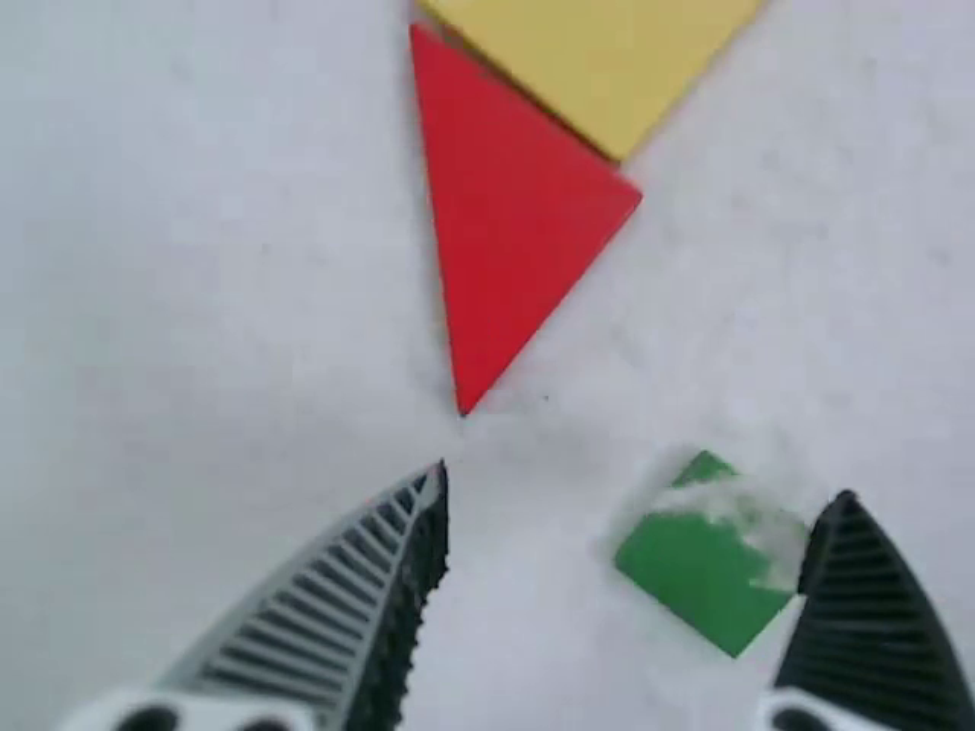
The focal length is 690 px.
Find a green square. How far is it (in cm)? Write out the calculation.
Pixel: (704, 571)
Edge pixels: (672, 611), (763, 495)
Size in pixels = √((763 − 672)² + (611 − 495)²) = 147 px
Real size ≈ 3.4 cm
Distance = focal length × real size / size in pixels = 690 × 3.4 / 147 = 16.0 cm
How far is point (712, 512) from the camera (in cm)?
15.7
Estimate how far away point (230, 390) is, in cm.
17.9
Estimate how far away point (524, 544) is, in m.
0.169
